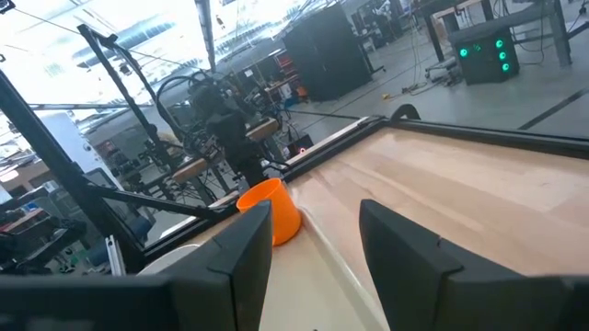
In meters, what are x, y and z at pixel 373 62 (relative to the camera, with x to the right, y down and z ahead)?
(1.334, -1.691, 5.045)

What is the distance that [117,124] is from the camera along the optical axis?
4165mm

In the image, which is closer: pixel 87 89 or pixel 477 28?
pixel 477 28

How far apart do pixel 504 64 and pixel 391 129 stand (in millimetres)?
2836

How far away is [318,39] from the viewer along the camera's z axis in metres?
4.859

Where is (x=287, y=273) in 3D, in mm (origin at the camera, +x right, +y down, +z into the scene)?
(-9, 156, 423)

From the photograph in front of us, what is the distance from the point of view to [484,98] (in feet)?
9.244

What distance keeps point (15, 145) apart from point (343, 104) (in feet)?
14.485

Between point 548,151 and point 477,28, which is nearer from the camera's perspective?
point 548,151

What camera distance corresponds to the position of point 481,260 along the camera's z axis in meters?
0.063

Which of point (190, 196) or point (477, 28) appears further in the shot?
point (477, 28)

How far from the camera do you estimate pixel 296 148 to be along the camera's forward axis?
107.50 inches

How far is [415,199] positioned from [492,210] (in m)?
0.109

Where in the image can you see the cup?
(274, 211)

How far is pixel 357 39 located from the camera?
4875mm

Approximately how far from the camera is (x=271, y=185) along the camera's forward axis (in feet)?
1.735

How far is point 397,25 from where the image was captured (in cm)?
483.0

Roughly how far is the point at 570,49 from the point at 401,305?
3.772m
